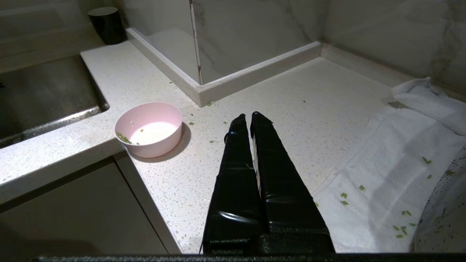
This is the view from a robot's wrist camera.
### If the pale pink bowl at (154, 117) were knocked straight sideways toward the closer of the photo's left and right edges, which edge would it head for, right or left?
left

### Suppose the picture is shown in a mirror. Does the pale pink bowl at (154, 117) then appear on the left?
no

